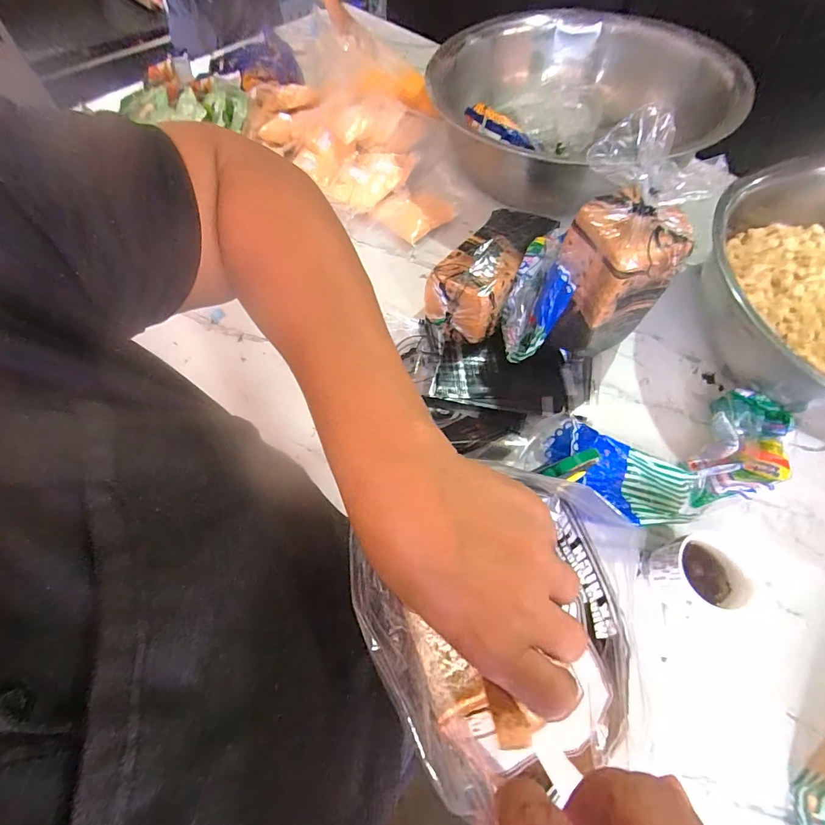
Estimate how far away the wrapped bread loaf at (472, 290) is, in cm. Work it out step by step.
Endpoints: (500, 236), (458, 339)
Actual span ~ 18.2 cm
Apparent span = sqrt((500 - 458)**2 + (339 - 236)**2) = 111 px
Focal length ~ 410 px
Depth = focal length * actual span / apparent span = 410 * 18.2 / 111 = 67.2 cm
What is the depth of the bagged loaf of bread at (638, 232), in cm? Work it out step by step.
Endpoints: (673, 116), (569, 354)
Actual span ~ 34.1 cm
Apparent span = sqrt((673 - 569)**2 + (354 - 116)**2) = 260 px
Depth = focal length * actual span / apparent span = 410 * 34.1 / 260 = 53.8 cm
